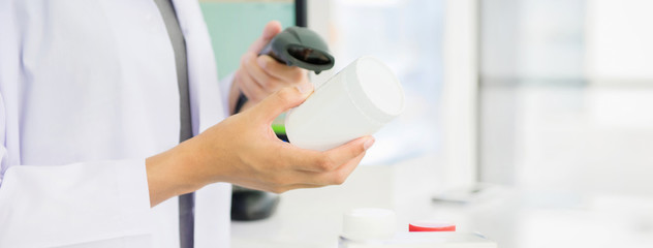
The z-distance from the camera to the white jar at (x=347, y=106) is 77 cm.
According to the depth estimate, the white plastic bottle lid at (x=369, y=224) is 83 cm from the camera.
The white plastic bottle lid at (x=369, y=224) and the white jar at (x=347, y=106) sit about 13 cm from each other.
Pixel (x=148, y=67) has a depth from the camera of 97 cm.
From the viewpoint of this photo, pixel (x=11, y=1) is 89 cm away.
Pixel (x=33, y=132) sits 90 cm from the camera.
